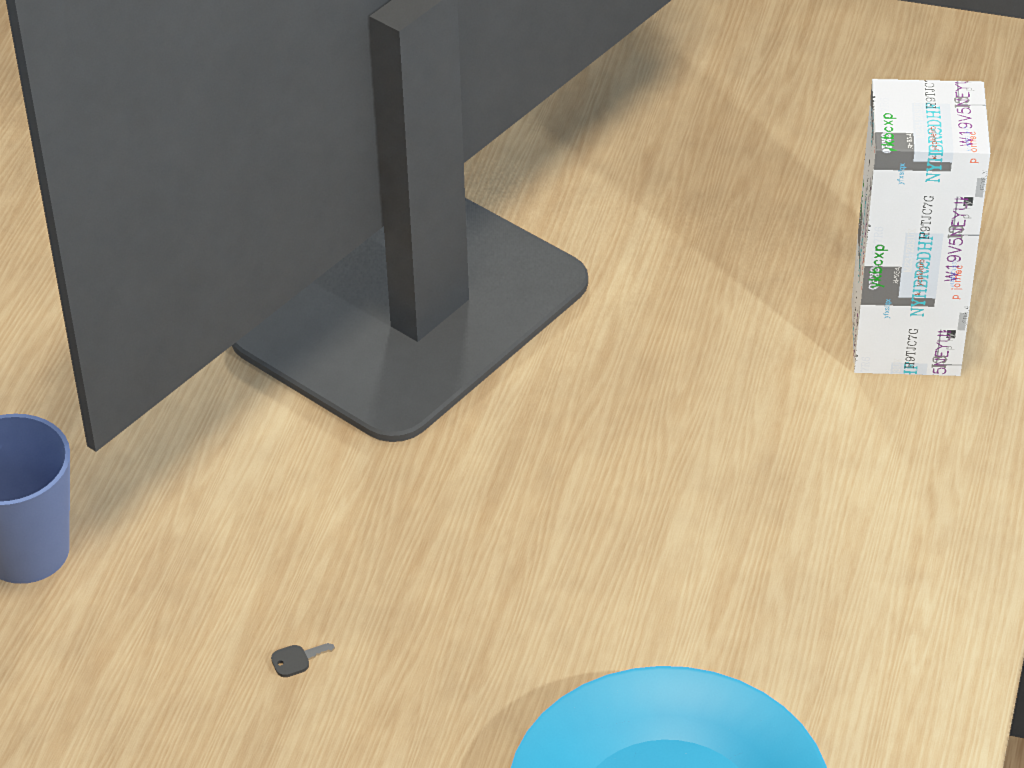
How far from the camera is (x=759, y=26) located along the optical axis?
2.188 meters

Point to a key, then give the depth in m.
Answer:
(296, 658), 1.742 m

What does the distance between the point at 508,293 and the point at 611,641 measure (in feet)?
1.038

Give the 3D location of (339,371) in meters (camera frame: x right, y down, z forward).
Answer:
(-0.118, -0.009, 1.911)

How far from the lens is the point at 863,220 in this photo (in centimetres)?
186.6

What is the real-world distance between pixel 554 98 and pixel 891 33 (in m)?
0.274

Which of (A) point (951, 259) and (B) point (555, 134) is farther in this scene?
(B) point (555, 134)

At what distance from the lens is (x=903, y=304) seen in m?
1.866

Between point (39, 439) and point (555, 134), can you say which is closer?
point (39, 439)

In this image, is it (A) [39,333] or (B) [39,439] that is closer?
(B) [39,439]

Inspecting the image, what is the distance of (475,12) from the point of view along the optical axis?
1.847m

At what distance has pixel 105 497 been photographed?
1845 millimetres

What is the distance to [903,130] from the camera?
1.785m

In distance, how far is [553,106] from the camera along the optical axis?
2.123 m

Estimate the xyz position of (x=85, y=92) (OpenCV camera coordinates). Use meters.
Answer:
(-0.240, -0.164, 1.568)

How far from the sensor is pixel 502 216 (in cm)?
203.6

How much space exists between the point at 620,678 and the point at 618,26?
0.532m

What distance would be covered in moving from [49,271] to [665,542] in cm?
50.7
